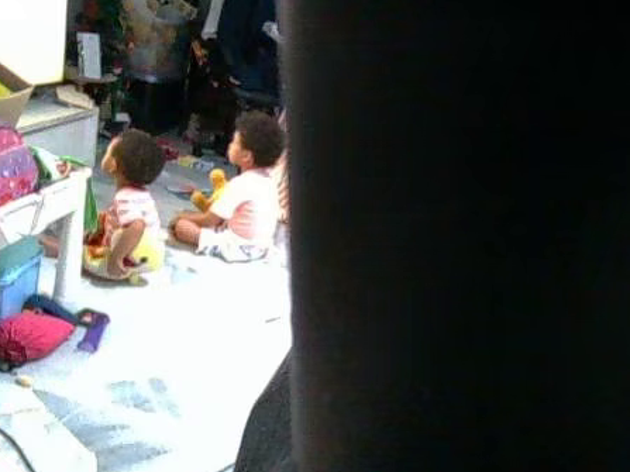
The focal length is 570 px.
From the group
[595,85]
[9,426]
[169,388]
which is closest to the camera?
[595,85]

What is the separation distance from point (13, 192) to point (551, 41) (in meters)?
1.313

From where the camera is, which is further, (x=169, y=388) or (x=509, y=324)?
(x=169, y=388)

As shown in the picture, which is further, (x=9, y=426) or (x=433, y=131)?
(x=9, y=426)

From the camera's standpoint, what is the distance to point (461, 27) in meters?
0.054

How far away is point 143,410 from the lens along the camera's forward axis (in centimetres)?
130.8

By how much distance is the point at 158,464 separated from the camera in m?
1.179

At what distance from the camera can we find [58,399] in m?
1.286

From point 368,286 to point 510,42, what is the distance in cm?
2.8

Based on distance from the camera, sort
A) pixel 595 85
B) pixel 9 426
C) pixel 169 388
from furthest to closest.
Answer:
1. pixel 169 388
2. pixel 9 426
3. pixel 595 85

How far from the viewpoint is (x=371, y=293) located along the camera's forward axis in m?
0.061

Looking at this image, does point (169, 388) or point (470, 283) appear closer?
point (470, 283)

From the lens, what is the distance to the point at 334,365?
0.214 ft

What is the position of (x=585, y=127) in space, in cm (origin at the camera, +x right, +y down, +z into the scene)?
(2.6, -1.0, 5.3)

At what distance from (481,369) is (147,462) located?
4.129ft

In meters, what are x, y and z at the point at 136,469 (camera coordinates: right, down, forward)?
(-0.358, 0.470, 1.153)

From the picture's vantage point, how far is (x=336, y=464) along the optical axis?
68 mm

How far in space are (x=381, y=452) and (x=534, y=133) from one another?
0.039 metres

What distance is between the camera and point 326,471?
68 millimetres

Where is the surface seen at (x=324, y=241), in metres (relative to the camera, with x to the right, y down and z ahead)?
(0.001, 0.001, 0.060)

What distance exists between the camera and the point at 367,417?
0.212 ft

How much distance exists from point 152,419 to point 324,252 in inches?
53.04
